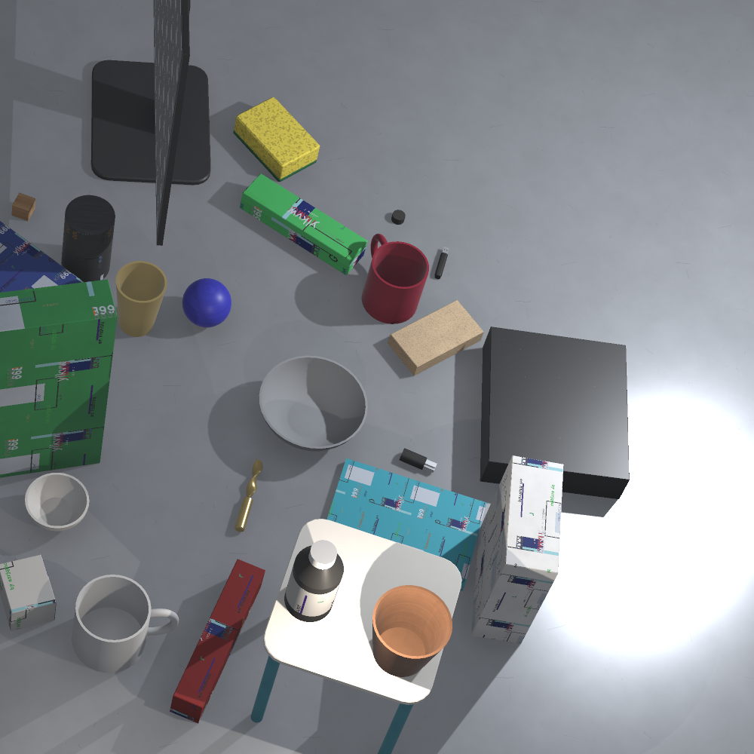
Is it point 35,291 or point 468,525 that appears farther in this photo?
point 468,525

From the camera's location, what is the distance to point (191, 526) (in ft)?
8.602

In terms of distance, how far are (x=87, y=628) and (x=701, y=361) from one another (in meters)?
0.964

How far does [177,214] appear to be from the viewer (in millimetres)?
2889

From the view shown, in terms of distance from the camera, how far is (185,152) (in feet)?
9.643

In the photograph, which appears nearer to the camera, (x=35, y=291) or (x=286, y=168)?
(x=35, y=291)

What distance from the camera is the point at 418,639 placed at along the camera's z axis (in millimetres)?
2355

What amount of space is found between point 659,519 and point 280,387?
53.8 cm

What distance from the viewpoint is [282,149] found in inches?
115.60

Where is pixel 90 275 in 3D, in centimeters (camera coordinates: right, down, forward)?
(-38.9, -13.7, 277.5)

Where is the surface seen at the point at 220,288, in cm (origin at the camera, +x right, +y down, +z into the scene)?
(-21.0, -11.9, 275.5)

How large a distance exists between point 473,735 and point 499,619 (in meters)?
0.147

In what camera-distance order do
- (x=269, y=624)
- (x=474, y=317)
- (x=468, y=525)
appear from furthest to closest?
1. (x=474, y=317)
2. (x=468, y=525)
3. (x=269, y=624)

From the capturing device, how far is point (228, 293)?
276.7 cm

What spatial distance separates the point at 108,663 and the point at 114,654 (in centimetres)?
2.6

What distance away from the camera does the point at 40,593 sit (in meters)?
2.479

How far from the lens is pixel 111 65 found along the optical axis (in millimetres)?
3004
